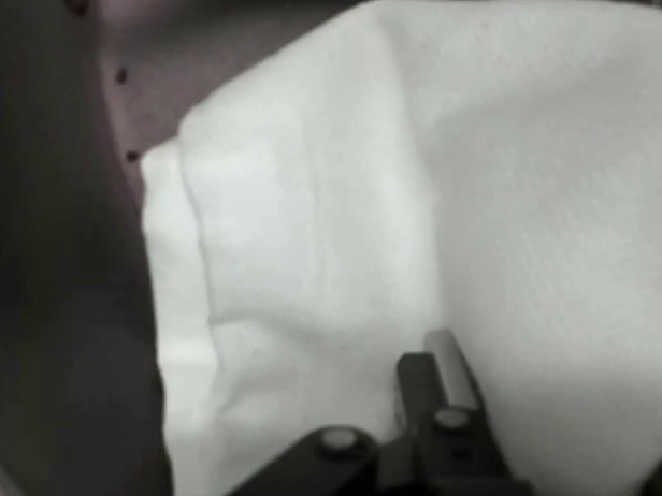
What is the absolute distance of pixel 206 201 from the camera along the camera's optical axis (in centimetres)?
16.5

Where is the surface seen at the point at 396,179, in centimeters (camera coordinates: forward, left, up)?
(15.9, -1.3, 1.4)

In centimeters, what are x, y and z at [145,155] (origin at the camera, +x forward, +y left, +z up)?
(17.9, 4.1, 2.1)

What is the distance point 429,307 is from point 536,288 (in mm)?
26

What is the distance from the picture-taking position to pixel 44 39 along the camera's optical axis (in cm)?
17.9

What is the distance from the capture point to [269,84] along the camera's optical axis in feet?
0.544

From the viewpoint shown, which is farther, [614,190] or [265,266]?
[265,266]

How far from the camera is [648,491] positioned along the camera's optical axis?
10.6cm

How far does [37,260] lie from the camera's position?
17.1 cm

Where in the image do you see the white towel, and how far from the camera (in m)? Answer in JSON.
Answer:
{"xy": [574, 180], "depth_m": 0.137}

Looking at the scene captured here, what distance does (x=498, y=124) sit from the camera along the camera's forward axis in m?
0.150

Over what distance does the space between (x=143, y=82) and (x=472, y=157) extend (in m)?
0.083

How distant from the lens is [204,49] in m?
0.190

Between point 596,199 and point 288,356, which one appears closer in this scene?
point 596,199

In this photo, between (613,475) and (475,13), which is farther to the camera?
(475,13)

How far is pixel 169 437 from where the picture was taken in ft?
0.547

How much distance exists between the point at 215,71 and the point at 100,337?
0.068 meters

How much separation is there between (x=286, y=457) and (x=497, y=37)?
0.090 m
